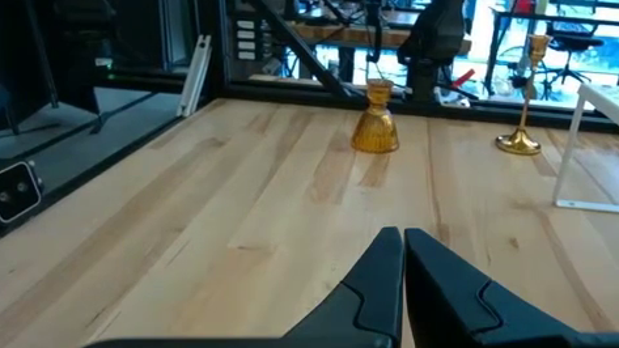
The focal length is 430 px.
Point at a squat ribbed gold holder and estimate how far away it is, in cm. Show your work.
Position in the image: (374, 135)
Edge pixels: (374, 80), (374, 152)
Apparent size = 152 − 80 = 72 px
Actual size ≈ 9.7 cm
Depth = focal length × actual size ÷ apparent size = 430 × 9.7 ÷ 72 = 57.9 cm
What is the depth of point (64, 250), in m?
0.353
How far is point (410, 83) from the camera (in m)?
0.740
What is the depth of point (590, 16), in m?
3.139
